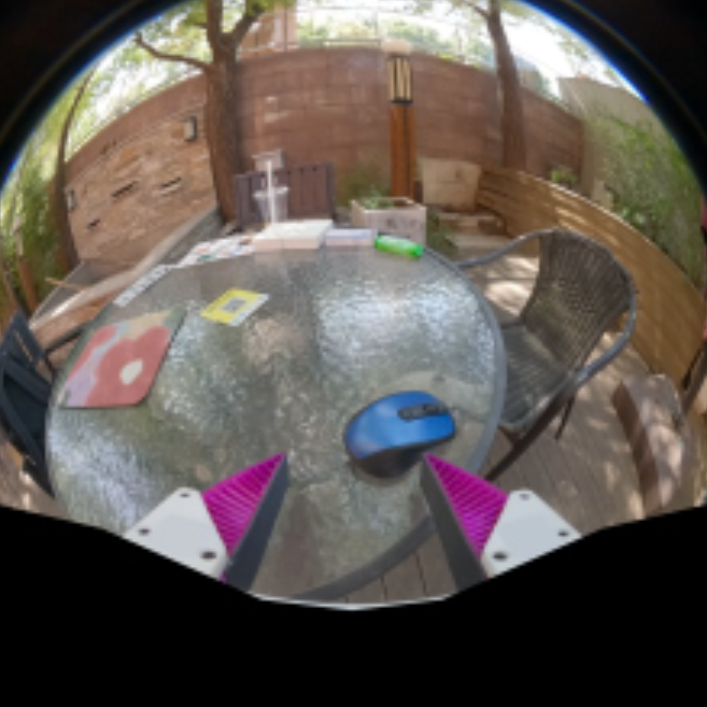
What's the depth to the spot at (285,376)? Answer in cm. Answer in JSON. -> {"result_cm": 29}
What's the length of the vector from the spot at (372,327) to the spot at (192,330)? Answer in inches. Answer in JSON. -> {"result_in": 10}
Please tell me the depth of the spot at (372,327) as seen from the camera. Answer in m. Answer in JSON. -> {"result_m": 0.35}
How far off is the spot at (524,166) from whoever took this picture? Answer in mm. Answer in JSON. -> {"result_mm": 2247}
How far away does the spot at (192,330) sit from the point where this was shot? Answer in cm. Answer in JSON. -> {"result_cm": 36}
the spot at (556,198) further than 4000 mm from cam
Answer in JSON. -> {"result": false}
